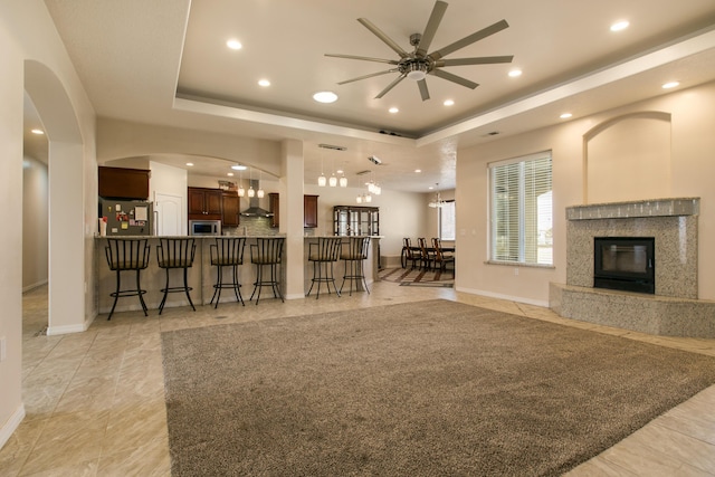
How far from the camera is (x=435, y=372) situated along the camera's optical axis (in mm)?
2627

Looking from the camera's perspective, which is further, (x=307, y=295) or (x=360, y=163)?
(x=360, y=163)

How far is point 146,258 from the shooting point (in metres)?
4.93

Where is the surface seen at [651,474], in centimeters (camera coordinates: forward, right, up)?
(153, 129, -103)

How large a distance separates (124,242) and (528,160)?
6146mm

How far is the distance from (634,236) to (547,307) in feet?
4.91

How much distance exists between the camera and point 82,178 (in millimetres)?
3787

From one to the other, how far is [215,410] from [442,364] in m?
1.69

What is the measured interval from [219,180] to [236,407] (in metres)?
8.24

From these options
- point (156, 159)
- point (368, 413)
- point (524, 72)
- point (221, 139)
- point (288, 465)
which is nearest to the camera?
point (288, 465)

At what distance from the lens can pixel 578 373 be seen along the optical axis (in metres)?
2.61

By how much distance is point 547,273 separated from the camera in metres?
5.27

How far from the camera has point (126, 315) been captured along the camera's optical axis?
15.0 ft

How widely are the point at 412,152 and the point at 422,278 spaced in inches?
130

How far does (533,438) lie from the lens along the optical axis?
176cm

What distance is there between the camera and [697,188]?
12.5ft

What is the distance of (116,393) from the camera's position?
2.32 m

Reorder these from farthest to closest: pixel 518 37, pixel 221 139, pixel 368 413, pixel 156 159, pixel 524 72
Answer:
1. pixel 156 159
2. pixel 221 139
3. pixel 524 72
4. pixel 518 37
5. pixel 368 413

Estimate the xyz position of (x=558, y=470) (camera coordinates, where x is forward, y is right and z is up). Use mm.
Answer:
(1511, 866, -1003)

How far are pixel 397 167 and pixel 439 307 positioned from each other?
13.8 ft

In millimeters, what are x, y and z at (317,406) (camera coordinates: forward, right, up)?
(2113, -239, -1012)

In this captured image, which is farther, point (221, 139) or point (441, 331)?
point (221, 139)

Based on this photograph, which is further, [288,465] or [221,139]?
[221,139]
